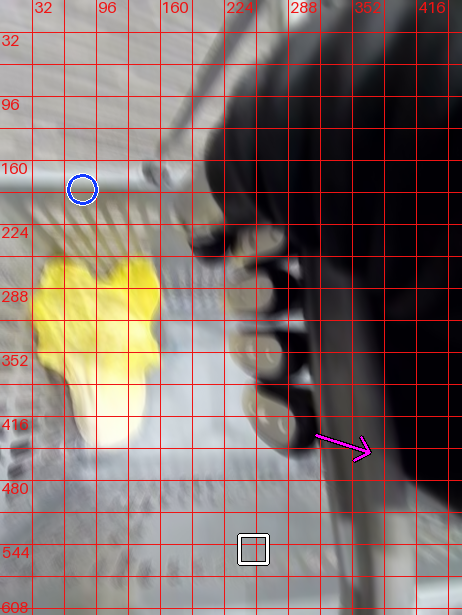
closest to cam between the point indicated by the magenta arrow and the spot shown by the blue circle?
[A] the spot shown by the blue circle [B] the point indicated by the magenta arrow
B

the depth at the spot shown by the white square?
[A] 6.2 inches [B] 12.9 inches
A

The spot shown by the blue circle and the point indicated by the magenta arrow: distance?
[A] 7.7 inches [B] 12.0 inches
A

